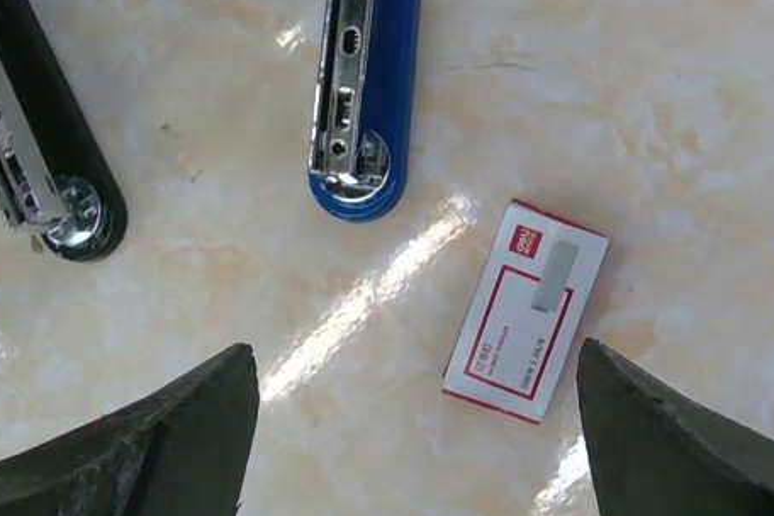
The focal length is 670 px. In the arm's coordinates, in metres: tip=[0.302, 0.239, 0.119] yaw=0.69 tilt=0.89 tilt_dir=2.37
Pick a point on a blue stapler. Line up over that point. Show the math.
Blue stapler: at (358, 153)
Spot straight below the gripper: (457, 326)
Offset right in the picture ~ -0.034 m
Offset up in the picture ~ 0.061 m
Picture right, in the arm's axes = (cos(yaw), sin(yaw)) = (cos(0.69), sin(0.69)) = (0.771, 0.637)
Picture up, in the arm's axes = (-sin(yaw), cos(yaw)) = (-0.637, 0.771)
Move = offset right * picture right + offset up * picture up = -0.034 * (0.771, 0.637) + 0.061 * (-0.637, 0.771) = (-0.065, 0.025) m
New position = tip + move = (0.302, 0.239) + (-0.065, 0.025) = (0.237, 0.264) m
Length of the move = sqrt((-0.065)**2 + 0.025**2) = 0.070 m
Lined up to begin with (within 0.02 m)? 0.070 >= 0.02, so no
